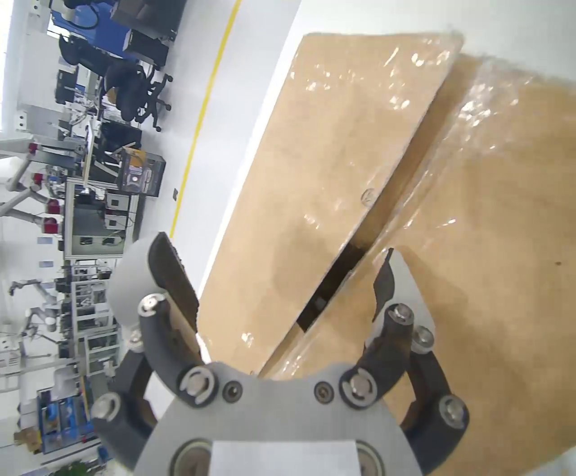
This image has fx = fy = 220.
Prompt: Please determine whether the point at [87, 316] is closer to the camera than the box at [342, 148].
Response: No

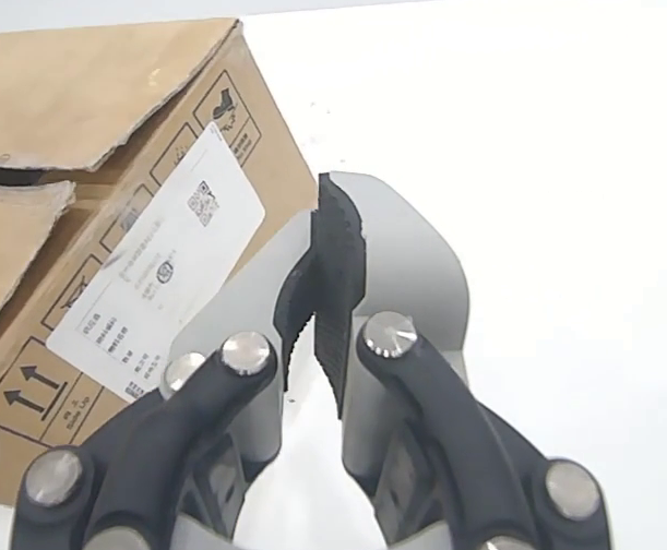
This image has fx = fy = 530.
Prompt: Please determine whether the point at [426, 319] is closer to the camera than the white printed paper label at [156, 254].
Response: Yes

